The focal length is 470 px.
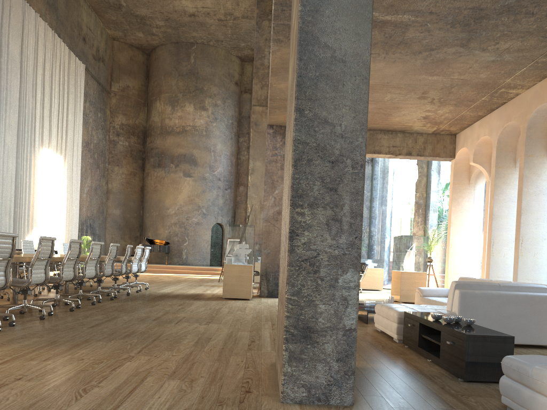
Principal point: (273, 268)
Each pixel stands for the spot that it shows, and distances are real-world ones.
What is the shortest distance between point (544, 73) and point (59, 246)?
1667cm

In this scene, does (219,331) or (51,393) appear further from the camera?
(219,331)

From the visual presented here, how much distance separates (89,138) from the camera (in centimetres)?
2116

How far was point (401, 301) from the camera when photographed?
10.6 m

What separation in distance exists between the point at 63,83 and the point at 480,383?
19.0 metres

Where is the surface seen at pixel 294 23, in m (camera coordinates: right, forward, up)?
(0.15, 3.34, 1.74)

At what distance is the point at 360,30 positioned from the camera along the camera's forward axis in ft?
9.23

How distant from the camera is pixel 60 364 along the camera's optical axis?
3544mm

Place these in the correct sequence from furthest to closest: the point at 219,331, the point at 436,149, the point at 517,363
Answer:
the point at 436,149
the point at 219,331
the point at 517,363

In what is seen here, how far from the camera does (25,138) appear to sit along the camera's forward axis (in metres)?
15.2

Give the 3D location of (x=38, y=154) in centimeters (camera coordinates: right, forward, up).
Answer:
(-807, 1614, 394)

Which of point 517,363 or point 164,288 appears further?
point 164,288

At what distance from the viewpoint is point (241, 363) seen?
12.7 ft

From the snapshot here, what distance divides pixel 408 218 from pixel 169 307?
27.1 m

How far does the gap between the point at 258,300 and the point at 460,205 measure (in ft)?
16.8

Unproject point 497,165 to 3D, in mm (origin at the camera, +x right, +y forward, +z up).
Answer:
(4157, 8708, 1906)

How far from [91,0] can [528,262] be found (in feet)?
67.6

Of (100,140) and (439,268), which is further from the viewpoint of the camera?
(439,268)

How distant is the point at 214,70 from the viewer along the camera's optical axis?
943 inches

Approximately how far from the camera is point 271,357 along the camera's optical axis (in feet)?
13.6

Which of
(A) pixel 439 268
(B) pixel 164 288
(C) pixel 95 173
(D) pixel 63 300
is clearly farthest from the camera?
(A) pixel 439 268

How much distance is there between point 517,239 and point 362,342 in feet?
14.0

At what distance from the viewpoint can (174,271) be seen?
21.3 metres
